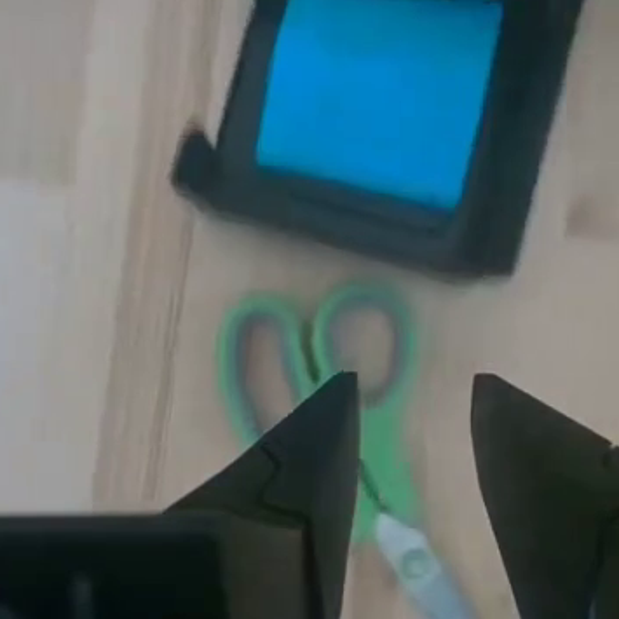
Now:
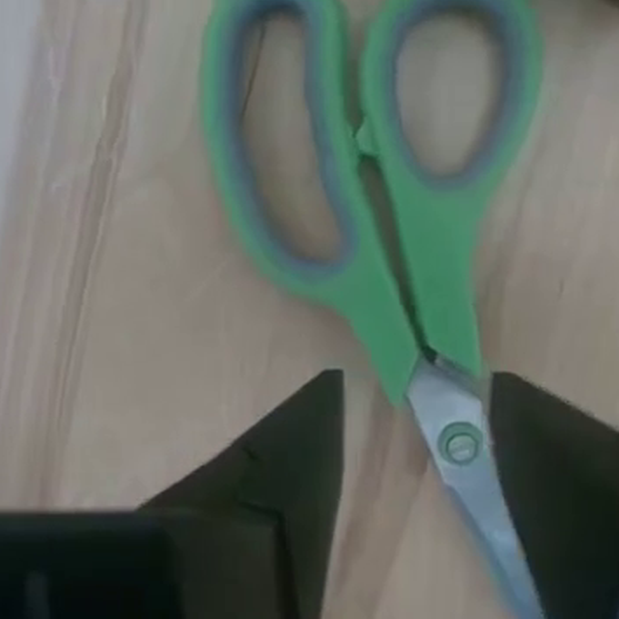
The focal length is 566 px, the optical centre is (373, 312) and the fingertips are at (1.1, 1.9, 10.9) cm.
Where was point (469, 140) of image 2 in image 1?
[385, 367]
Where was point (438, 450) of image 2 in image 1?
[401, 572]
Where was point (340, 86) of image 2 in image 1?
[302, 352]
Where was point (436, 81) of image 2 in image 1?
[359, 337]
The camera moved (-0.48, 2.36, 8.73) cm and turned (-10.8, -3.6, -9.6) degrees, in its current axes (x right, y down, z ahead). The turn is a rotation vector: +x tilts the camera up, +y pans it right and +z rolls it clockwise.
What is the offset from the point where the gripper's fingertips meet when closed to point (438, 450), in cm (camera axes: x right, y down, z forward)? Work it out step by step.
In image 1: (401, 572)
Lens distortion: small
Corrected for the turn = (401, 572) rotated by (10.8, 3.6, 9.6) degrees = (401, 457)
Parallax in x = 401 - 438 = -37 px
Pixels from centre = 401 - 373 = 28 px
Depth = (focal length * move right - pixels from centre * move ahead) / parallax = (566 * (-0.48) - 28 * 8.73) / (-37) = (-271.68 - 244.44) / (-37) = -516.12 / (-37) = 13.9 cm
Right of the camera = (x - centre x) * depth / focal length = (438 - 373) * 13.9 / 566 = 1.6 cm
Down from the camera = (y - centre y) * depth / focal length = (450 - 312) * 13.9 / 566 = 3.4 cm
Offset = (right, down, depth) - fingertips = (1.6, 3.4, 13.9) - (1.1, 1.9, 10.9) = (0.5, 1.5, 3.0) cm
Between the fingers? no
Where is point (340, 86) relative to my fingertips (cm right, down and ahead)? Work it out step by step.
In image 1: (302, 352)
Lens distortion: small
Corrected for the turn = (302, 352) rotated by (10.8, 3.6, 9.6) degrees = (341, 236)
Parallax in y = 236 - 86 = 150 px
Pixels from centre = 236 - 312 = -76 px
Depth = (focal length * move down - pixels from centre * move ahead) / parallax = (566 * 2.36 - (-76) * 8.73) / 150 = (1335.76 - (-663.48)) / 150 = 1999.24 / 150 = 13.3 cm
Right of the camera = (x - centre x) * depth / focal length = (340 - 373) * 13.3 / 566 = -0.8 cm
Down from the camera = (y - centre y) * depth / focal length = (86 - 312) * 13.3 / 566 = -5.3 cm
Offset = (right, down, depth) - fingertips = (-0.8, -5.3, 13.3) - (1.1, 1.9, 10.9) = (-1.9, -7.2, 2.4) cm
Between the fingers? no
